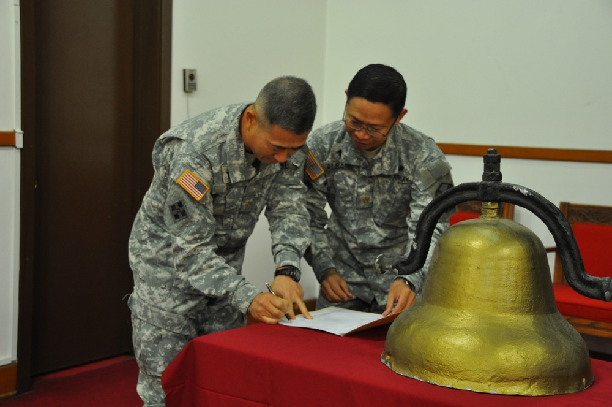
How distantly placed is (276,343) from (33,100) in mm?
1908

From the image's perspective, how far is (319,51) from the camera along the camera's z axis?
4.37 metres

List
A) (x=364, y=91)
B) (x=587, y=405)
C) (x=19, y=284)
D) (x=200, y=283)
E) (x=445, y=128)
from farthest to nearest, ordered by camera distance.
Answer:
(x=445, y=128) > (x=19, y=284) > (x=364, y=91) > (x=200, y=283) > (x=587, y=405)

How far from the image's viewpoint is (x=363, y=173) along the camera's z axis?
7.18 ft

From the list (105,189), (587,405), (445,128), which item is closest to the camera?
(587,405)

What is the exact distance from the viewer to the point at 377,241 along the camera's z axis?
220 centimetres

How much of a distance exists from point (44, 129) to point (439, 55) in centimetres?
230

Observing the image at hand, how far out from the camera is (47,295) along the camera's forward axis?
3.11 metres

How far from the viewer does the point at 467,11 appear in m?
3.84

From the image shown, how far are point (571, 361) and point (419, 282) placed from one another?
760 mm

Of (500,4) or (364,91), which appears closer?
(364,91)

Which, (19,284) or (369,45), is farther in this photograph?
(369,45)

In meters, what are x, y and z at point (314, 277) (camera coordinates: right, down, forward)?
(0.06, 0.50, 4.35)

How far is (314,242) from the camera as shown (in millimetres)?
2180

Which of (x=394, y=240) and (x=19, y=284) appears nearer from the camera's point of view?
(x=394, y=240)

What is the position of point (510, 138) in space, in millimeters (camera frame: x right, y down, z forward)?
(1171, -369, 3730)

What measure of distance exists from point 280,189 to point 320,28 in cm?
261

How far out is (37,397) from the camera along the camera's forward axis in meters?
2.84

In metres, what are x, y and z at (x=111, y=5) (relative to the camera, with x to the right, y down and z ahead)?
(-0.96, -0.98, 3.23)

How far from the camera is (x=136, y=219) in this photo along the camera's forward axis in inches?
79.6

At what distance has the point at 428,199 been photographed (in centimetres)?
203

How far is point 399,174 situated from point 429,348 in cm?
110

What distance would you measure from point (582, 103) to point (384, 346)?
2.63 meters
